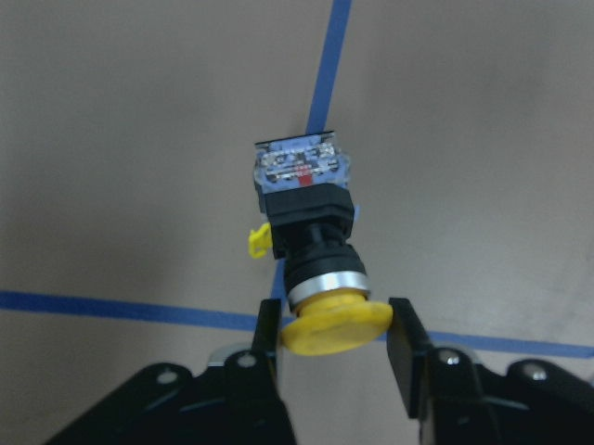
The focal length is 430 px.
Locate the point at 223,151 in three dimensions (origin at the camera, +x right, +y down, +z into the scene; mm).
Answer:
(-37, -36, 210)

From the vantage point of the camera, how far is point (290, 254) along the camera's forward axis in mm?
146

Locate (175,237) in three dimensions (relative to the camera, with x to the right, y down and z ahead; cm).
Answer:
(-6.2, 0.7, 21.7)

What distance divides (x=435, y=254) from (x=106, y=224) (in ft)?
0.604

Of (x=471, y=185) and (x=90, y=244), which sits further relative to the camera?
(x=471, y=185)

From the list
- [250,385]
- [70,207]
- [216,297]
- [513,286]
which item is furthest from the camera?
[513,286]

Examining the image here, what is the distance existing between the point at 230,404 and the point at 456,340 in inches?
9.18

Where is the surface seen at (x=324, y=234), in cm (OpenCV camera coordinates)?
(0.8, 0.3, 14.6)

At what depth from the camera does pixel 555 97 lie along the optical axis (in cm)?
25.1

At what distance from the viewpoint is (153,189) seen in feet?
0.679

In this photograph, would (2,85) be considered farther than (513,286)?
No

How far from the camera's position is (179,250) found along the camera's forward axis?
21.9 cm

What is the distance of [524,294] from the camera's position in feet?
0.949

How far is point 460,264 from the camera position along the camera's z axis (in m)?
0.268

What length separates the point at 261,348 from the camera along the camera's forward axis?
0.113 meters

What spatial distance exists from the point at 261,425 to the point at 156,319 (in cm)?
16.2

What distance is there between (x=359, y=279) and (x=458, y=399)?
5.5 cm

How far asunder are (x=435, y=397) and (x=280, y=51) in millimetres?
169

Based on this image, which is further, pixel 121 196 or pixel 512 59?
pixel 512 59

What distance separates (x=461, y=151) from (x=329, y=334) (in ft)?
0.525

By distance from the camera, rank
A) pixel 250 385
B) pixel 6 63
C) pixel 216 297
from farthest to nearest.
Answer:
1. pixel 216 297
2. pixel 6 63
3. pixel 250 385

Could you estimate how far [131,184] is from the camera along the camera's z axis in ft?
0.669

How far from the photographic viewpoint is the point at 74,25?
180 mm
